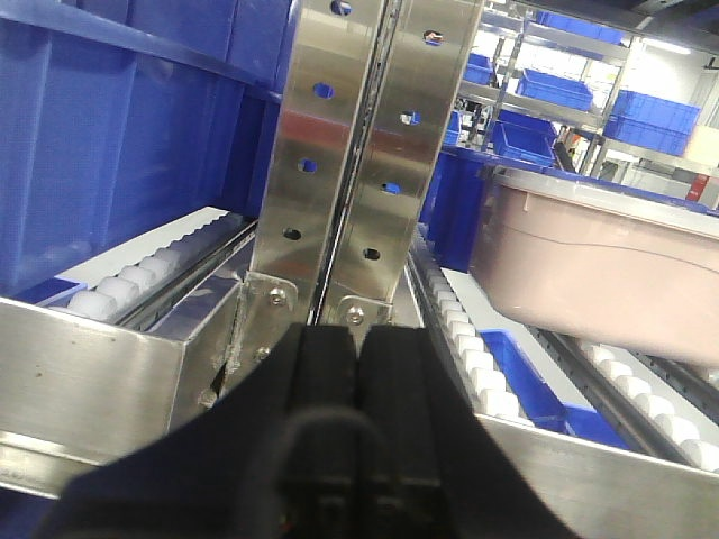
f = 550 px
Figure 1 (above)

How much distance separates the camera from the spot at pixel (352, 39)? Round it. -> Approx. 34 cm
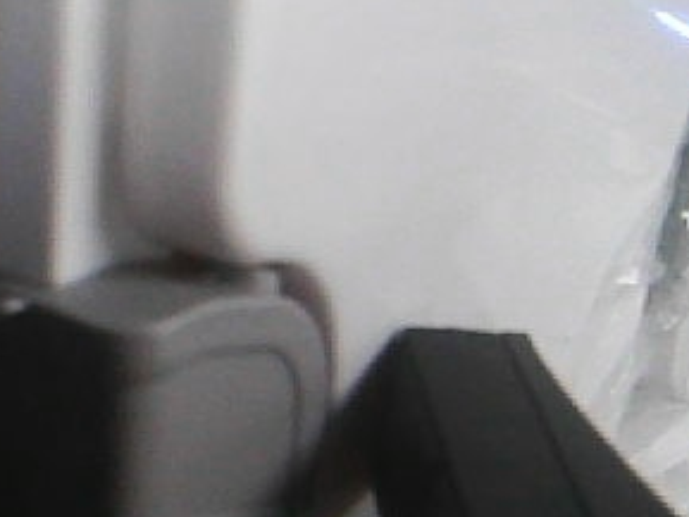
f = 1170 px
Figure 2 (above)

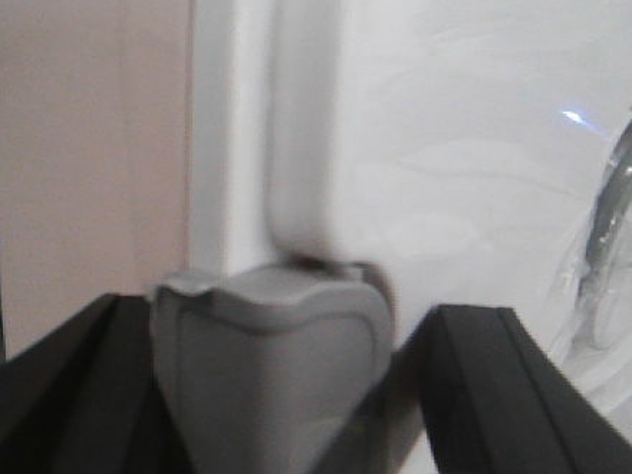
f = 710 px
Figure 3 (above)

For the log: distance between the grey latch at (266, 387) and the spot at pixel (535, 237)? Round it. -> Approx. 8 cm
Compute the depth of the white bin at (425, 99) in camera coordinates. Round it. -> Approx. 11 cm
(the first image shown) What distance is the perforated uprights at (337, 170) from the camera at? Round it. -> Approx. 37 cm
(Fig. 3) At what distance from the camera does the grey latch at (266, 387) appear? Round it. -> Approx. 9 cm
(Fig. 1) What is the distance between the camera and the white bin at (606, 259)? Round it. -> Approx. 53 cm
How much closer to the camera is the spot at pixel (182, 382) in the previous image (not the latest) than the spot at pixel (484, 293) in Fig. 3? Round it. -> 5 cm
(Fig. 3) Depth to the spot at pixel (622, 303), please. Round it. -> Approx. 19 cm
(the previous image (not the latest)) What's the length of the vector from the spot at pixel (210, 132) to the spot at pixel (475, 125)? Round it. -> Approx. 4 cm
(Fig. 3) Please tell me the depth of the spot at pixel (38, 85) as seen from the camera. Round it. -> Approx. 12 cm
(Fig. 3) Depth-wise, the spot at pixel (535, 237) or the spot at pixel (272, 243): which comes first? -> The spot at pixel (272, 243)
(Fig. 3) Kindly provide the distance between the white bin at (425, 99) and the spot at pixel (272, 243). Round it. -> Approx. 3 cm
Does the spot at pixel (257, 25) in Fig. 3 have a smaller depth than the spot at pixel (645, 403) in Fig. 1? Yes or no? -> Yes
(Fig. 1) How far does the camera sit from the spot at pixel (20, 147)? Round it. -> Approx. 28 cm
